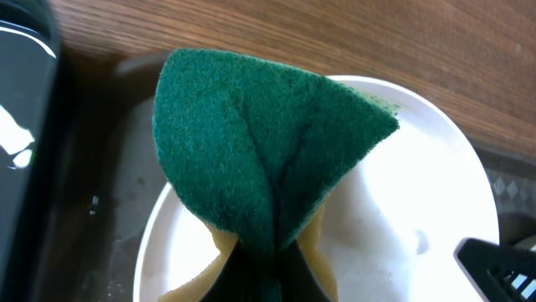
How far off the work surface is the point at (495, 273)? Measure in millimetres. 43 mm.
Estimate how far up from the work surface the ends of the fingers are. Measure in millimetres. 48 mm.
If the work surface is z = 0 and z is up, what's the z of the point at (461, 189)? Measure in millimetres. 22 mm.
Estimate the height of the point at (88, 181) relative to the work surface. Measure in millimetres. 0 mm.
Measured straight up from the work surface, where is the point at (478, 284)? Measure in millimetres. 38 mm.
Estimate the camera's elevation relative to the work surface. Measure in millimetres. 139 mm.
